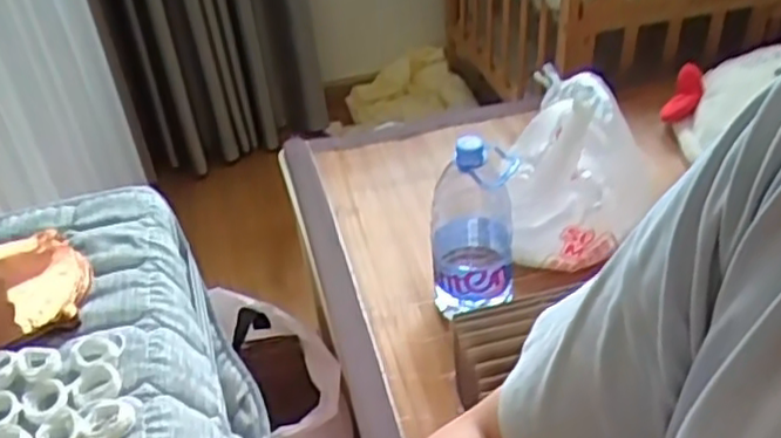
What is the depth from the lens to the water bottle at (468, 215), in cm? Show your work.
Opposite edges: (472, 134), (464, 313)
Actual size parallel to the image plane ≈ 22.6 cm
Apparent size = √((472 − 464)² + (313 − 134)²) = 179 px
Focal length ≈ 810 px
Depth = focal length × actual size ÷ apparent size = 810 × 22.6 ÷ 179 = 102.3 cm
